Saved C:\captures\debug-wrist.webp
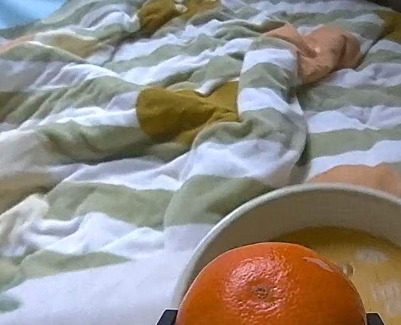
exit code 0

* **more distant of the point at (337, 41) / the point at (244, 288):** The point at (337, 41).
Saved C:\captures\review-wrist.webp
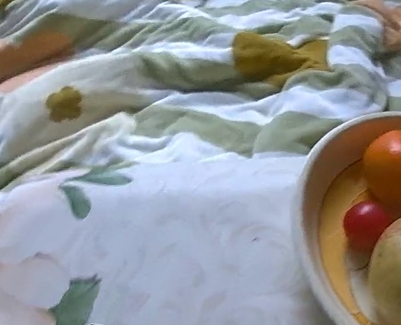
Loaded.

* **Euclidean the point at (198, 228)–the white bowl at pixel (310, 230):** 7.6 centimeters.
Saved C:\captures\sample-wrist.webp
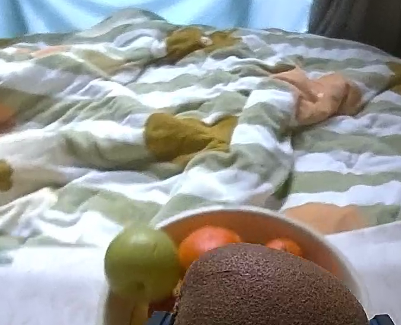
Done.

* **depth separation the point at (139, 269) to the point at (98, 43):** 80.0 centimeters.
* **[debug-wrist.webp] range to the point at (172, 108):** 58.9 centimeters.
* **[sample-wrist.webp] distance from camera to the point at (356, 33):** 123.0 centimeters.
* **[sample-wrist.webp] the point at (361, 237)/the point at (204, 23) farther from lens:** The point at (204, 23).
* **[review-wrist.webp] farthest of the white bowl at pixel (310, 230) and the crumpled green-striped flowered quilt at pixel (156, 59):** The crumpled green-striped flowered quilt.
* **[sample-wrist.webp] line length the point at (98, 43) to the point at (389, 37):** 103.7 centimeters.
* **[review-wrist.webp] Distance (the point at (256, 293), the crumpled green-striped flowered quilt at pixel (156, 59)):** 50.7 centimeters.
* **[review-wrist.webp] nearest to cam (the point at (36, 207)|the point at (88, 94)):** The point at (36, 207).
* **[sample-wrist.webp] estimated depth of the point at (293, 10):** 136.8 centimeters.
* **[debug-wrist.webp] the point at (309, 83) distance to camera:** 70.4 centimeters.
